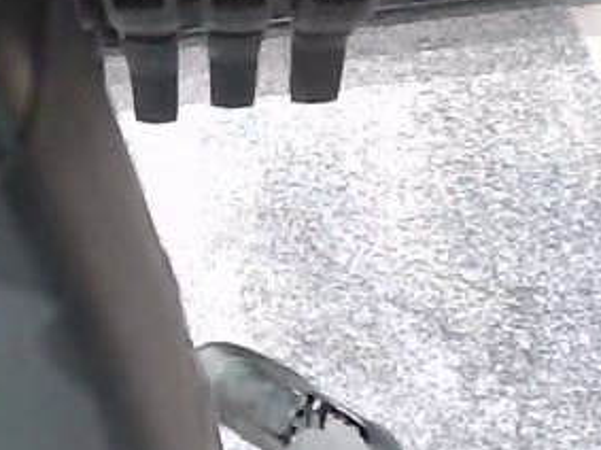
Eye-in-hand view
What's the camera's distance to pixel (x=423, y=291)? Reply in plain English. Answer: Looks like 61.1 cm.
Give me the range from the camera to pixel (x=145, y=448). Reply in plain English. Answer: 7.3 cm from the camera.
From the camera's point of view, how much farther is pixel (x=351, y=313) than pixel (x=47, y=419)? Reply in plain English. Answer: Estimated 54.1 cm.
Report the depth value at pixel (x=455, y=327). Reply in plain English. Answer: Depth: 60.4 cm.
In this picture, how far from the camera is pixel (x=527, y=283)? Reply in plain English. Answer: Roughly 61.4 cm.
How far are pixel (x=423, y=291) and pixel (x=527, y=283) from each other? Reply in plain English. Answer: About 8.7 cm apart.
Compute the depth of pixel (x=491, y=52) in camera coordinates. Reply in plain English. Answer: The camera is 67.6 cm from pixel (x=491, y=52).
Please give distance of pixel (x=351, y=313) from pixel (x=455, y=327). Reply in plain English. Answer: Somewhere around 8.7 cm.
